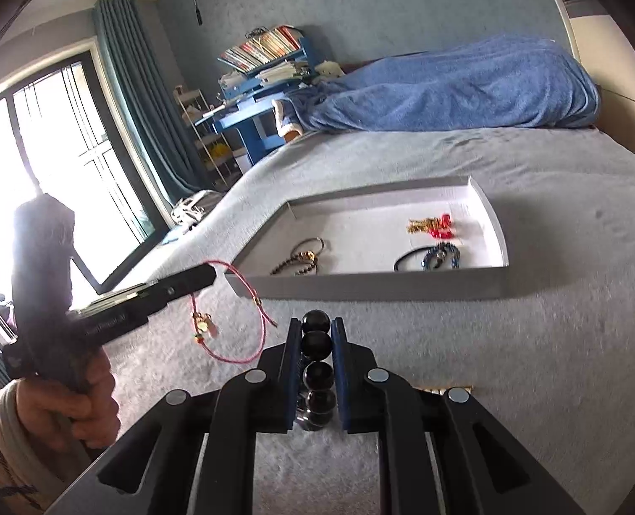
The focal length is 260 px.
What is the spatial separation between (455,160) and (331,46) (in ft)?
5.06

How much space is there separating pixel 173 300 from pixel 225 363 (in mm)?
101

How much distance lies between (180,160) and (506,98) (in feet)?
6.92

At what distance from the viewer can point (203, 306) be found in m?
0.32

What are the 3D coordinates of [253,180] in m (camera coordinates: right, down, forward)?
(-0.182, -0.221, 0.698)

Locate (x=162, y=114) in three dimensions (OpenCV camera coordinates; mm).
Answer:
(-1224, -1155, 1557)

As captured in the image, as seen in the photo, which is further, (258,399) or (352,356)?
(352,356)

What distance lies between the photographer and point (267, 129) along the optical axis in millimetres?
1948

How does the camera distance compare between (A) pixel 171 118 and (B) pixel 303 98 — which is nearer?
(B) pixel 303 98

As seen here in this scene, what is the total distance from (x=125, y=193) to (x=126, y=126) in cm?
54.1

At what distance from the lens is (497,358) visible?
0.14 m

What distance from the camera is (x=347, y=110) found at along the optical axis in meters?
0.92

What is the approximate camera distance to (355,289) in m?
0.23

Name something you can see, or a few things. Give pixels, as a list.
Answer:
- pink cord bracelet (237, 321)

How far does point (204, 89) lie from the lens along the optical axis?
1.78 m

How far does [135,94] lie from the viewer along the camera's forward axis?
1276 millimetres

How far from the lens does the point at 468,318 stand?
0.18 metres

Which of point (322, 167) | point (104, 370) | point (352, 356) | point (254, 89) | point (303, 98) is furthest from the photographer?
point (254, 89)
